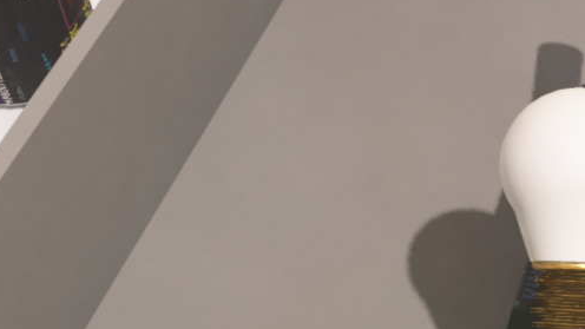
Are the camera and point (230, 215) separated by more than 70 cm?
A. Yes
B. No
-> B
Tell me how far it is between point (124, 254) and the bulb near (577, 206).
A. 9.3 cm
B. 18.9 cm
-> B
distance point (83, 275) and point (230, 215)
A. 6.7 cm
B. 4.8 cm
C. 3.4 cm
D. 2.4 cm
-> A
